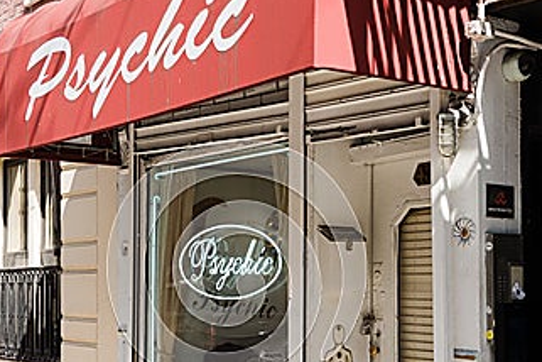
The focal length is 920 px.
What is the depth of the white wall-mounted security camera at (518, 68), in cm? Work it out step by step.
Opposite edges: (501, 64), (535, 64)
Actual size ≈ 18.2 cm
Apparent size = 535 − 501 = 34 px
Distance = focal length × actual size / apparent size = 920 × 18.2 / 34 = 492.5 cm
